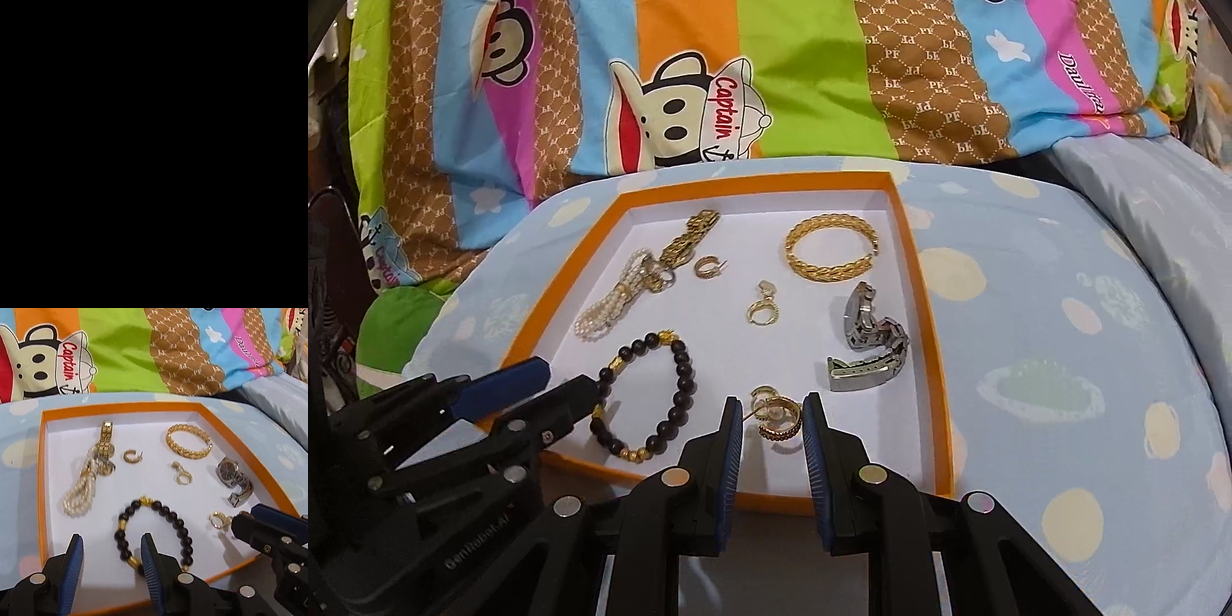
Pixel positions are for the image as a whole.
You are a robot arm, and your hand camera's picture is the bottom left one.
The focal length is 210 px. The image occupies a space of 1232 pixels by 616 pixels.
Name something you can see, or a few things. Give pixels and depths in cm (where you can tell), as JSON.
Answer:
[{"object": "silver watch", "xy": [234, 479], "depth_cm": 20.7}, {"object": "black bead bracelet", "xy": [154, 532]}, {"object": "gold watch band", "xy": [106, 438]}, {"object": "orange-rimmed white tray", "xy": [42, 481]}, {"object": "gold bangle", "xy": [188, 442]}, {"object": "striped cartoon-monkey blanket", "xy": [111, 331], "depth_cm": 36.3}]

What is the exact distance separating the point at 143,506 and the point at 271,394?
0.445 meters

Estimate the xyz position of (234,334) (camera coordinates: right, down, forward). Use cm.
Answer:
(27.0, -39.4, 53.4)

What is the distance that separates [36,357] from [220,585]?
1.378 ft

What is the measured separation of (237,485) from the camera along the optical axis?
0.211 meters

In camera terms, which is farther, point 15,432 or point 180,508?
point 15,432

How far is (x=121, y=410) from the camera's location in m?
0.251

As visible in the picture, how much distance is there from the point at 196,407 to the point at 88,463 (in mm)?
177

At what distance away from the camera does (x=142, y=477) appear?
0.196m

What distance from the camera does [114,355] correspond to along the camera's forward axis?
390 millimetres

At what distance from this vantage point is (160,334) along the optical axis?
40.5cm

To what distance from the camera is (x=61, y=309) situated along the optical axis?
30.9cm

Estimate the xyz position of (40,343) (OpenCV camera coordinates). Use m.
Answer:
(-0.195, -0.232, 0.305)

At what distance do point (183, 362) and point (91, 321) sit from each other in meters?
0.207

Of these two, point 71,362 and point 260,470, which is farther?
point 71,362

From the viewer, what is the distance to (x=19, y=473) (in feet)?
0.555

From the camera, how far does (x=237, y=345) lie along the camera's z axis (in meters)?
0.542

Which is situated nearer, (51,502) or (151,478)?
(51,502)
